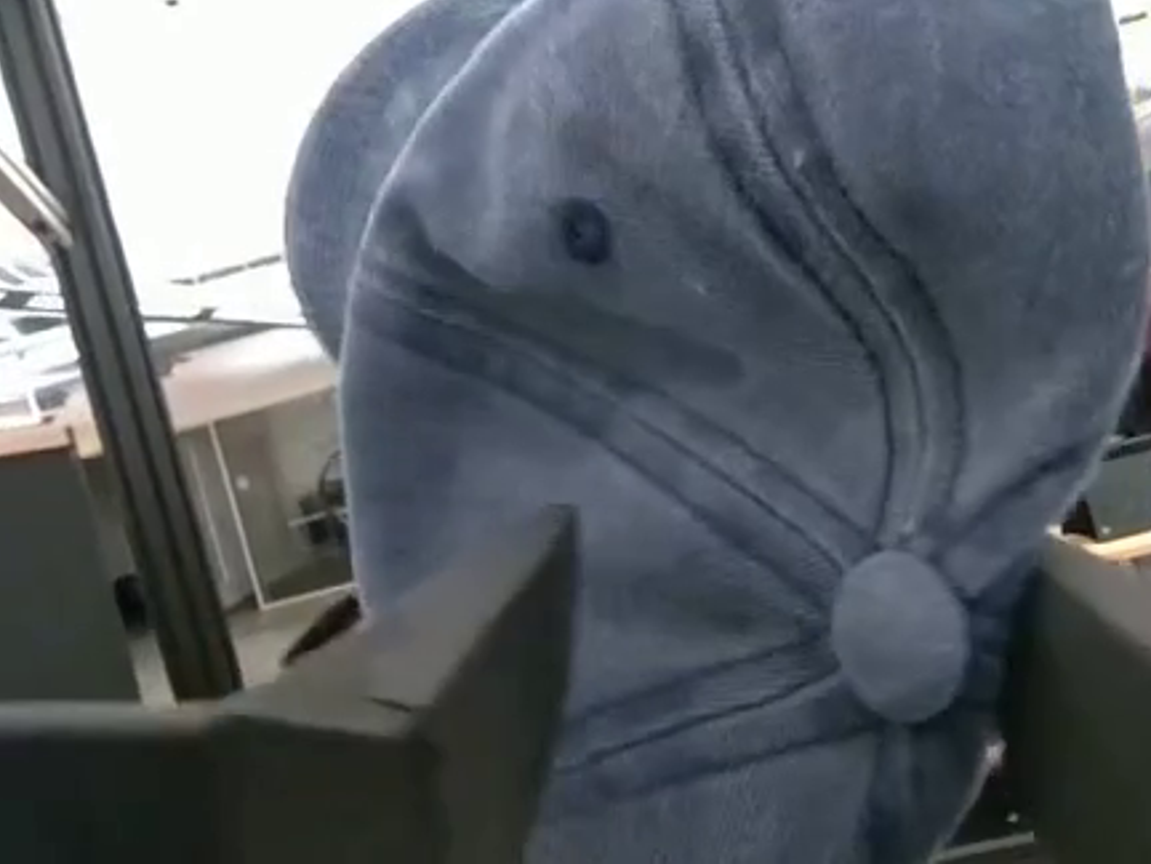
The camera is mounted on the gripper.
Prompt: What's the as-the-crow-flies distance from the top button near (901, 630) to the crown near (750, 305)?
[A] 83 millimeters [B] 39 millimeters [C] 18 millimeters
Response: [B]

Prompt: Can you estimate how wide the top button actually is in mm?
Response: 17 millimeters

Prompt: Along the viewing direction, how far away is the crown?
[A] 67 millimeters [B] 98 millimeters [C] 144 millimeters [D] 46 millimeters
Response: [B]

